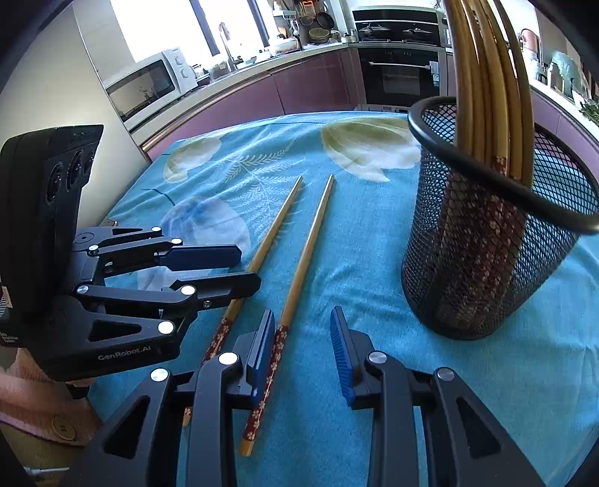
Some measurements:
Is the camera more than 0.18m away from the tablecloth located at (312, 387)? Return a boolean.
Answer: false
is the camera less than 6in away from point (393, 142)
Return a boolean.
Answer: false
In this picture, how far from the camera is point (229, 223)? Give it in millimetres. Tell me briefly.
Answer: Seen from the camera, point (229, 223) lies at a depth of 201mm.
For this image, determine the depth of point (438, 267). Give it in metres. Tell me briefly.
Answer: The z-distance from the camera to point (438, 267) is 0.095m.
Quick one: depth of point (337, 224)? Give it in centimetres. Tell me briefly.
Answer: The depth of point (337, 224) is 16.8cm.
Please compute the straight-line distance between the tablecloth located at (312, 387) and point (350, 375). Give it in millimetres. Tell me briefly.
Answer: The direct distance between the tablecloth located at (312, 387) and point (350, 375) works out to 45mm.
